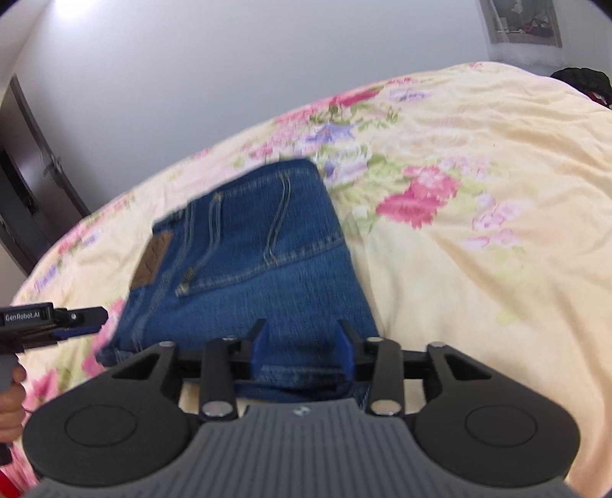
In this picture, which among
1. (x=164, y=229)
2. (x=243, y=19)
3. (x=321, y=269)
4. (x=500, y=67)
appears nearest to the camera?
(x=321, y=269)

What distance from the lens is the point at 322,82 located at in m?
1.524

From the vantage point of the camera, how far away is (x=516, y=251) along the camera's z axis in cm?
17.5

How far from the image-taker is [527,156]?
0.799ft

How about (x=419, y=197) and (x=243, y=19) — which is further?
(x=243, y=19)

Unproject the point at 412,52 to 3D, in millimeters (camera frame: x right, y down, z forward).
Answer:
(678, -1270, 1345)

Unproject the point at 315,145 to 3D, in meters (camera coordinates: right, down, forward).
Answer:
(0.019, -0.184, 0.448)

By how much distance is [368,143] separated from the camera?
391 millimetres

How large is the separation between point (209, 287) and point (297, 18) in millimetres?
1770

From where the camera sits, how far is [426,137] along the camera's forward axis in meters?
0.347

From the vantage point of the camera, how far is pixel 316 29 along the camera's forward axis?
4.271 feet

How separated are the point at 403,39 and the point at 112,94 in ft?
6.694

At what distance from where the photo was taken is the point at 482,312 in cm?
15.1

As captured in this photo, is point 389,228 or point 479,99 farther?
point 479,99

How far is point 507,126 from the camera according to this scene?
0.295 meters

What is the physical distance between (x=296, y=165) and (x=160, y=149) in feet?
6.492

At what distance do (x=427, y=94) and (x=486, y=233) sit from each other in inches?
15.66

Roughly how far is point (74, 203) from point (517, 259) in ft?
8.690

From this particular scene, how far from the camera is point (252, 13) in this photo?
1.233m

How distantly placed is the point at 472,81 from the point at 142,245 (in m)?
0.724

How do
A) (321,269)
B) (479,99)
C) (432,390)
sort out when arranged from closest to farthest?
1. (432,390)
2. (321,269)
3. (479,99)

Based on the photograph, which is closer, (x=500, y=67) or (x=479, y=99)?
(x=479, y=99)

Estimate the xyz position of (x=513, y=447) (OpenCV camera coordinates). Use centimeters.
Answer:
(4.2, 3.8, 3.6)
